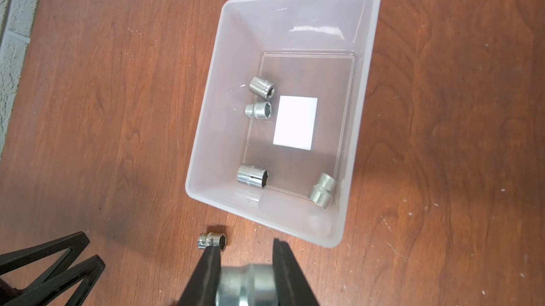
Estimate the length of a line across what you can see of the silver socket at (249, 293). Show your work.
Physical size: about 1.9 cm
Opposite edges: (216, 293), (276, 293)
Size in pixels = 276 - 216 = 60 px
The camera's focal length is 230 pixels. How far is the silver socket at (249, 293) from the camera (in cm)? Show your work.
Depth = focal length * physical size / size in pixels = 230 * 1.9 / 60 = 7.3 cm
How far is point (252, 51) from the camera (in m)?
0.217
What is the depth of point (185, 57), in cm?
29.4
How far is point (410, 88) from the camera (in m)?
0.180
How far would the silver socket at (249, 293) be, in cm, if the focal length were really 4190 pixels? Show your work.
Depth = focal length * physical size / size in pixels = 4190 * 1.9 / 60 = 132.7 cm
